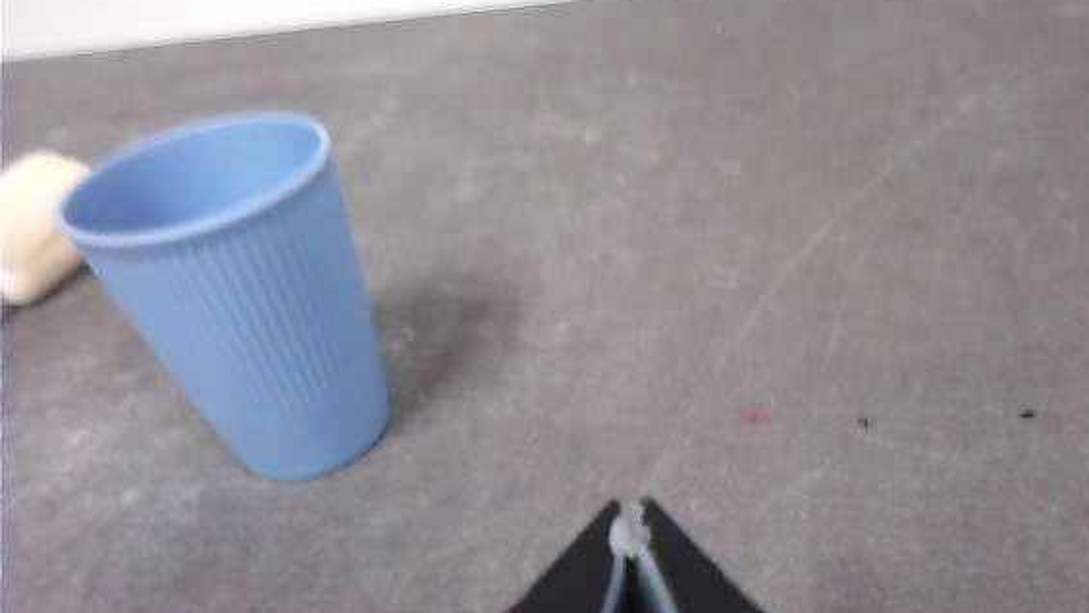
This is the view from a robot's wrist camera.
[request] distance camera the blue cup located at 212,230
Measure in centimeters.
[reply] 24.1 centimeters.
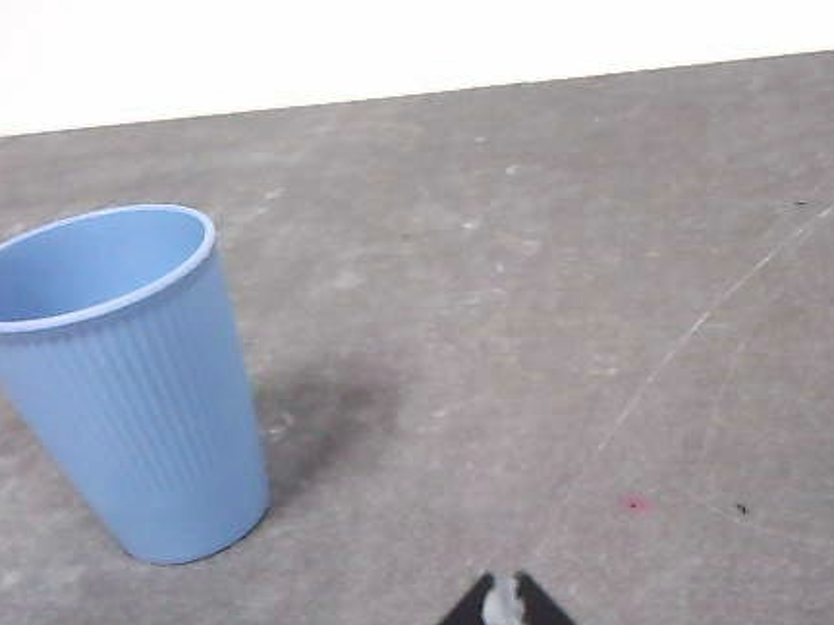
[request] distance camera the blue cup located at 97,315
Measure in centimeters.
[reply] 24.4 centimeters.
